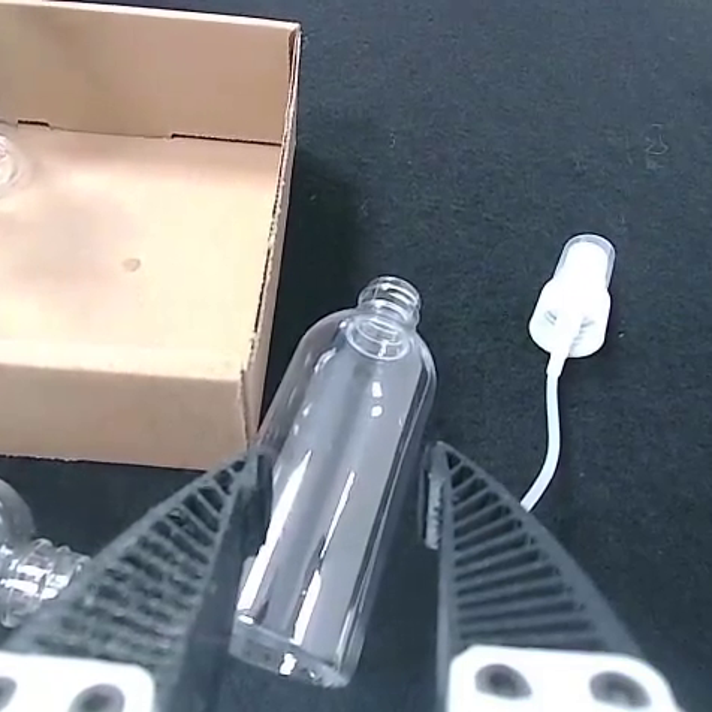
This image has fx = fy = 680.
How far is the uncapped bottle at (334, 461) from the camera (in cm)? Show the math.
Real span ≈ 11.2 cm
Endpoints: (272, 672), (390, 277)
Span in pixels = √((390 − 272)² + (672 − 277)²) = 412 px
Distance from the camera = focal length × real span ÷ span in pixels = 680 × 11.2 ÷ 412 = 18.5 cm
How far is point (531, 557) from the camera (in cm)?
10.2
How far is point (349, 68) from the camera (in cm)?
31.6
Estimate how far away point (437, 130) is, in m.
0.292
